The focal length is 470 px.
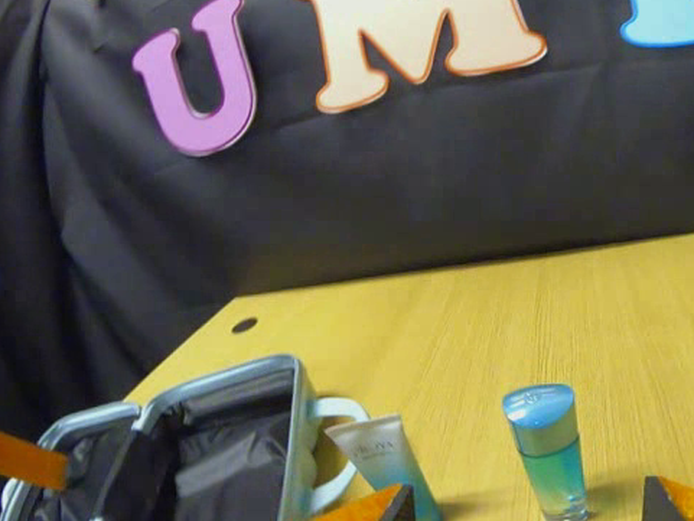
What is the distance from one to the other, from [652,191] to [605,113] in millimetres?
169

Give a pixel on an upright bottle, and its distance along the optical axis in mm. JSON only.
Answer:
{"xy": [548, 455], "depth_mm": 226}

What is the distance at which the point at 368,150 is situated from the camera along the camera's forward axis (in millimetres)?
763

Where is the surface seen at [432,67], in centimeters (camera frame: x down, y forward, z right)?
(-35.0, 67.8, 11.0)

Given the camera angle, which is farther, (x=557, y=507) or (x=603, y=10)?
(x=603, y=10)

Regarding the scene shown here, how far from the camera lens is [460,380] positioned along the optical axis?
0.485 m

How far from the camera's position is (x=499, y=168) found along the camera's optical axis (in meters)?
0.701

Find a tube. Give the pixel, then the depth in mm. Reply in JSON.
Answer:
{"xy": [387, 459], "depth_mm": 287}

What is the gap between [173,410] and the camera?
1.730 ft

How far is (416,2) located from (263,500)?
0.787m

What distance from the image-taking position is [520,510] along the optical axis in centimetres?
28.6

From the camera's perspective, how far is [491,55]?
2.102 feet

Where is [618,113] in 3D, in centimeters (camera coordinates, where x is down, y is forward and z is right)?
(-27.5, 59.9, 39.8)

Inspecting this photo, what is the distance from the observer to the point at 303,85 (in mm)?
757

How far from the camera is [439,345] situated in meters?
0.574

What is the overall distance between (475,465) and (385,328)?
1.095ft

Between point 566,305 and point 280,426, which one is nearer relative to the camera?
point 280,426

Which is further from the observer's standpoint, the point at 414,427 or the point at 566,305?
the point at 566,305

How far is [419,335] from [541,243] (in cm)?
29.4
